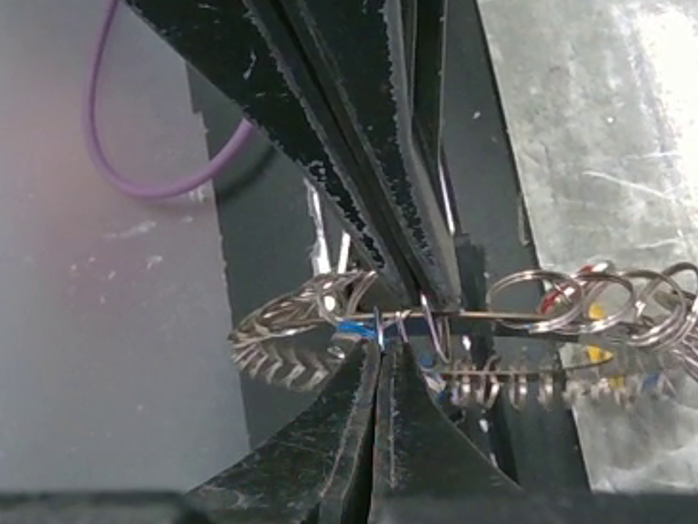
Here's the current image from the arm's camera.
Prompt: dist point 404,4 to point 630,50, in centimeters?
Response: 25.7 cm

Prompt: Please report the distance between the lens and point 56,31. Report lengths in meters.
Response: 0.472 m

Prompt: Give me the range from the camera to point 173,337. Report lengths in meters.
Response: 0.398 m

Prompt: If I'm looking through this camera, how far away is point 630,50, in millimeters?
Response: 351 mm

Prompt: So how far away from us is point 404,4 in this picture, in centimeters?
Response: 13.3 cm

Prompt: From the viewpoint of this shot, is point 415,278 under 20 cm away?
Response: yep

